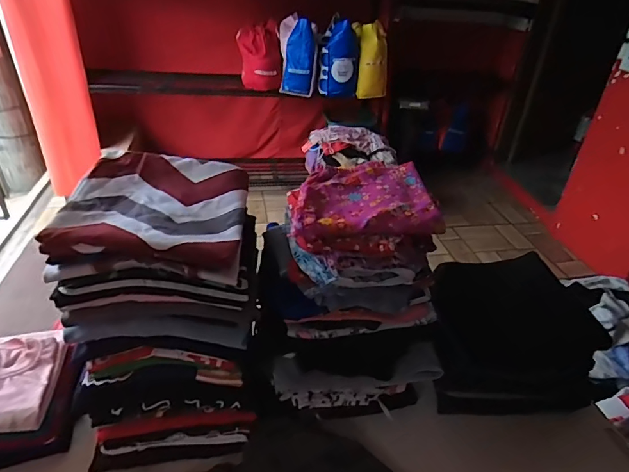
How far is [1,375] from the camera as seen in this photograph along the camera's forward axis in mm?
704

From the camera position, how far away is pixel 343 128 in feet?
8.440

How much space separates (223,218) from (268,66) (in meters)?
2.195

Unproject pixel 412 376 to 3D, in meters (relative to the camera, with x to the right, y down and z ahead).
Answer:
(0.151, 0.216, 0.655)

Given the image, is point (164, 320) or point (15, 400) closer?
point (164, 320)

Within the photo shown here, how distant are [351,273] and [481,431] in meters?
0.443

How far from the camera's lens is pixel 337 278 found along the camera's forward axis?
1.893 ft

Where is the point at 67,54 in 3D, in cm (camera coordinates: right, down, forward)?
(-134.0, -98.6, 239.2)

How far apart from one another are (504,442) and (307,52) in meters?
2.258

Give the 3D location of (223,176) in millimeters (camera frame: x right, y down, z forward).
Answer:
(-132, -87, 631)

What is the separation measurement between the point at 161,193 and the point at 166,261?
5.34 inches

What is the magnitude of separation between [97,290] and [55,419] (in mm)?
324

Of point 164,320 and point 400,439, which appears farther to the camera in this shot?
point 400,439

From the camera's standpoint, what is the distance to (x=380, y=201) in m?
0.603

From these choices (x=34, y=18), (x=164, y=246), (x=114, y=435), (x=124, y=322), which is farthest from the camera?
(x=34, y=18)

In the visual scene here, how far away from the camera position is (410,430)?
2.469ft

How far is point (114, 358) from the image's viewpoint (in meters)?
0.602

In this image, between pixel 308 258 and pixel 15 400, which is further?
pixel 15 400

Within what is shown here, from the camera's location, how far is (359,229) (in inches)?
22.04

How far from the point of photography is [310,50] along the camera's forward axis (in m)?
2.473

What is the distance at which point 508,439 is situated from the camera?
768mm

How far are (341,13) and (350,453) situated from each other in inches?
101.01

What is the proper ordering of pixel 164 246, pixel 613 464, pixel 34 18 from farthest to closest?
pixel 34 18 → pixel 613 464 → pixel 164 246
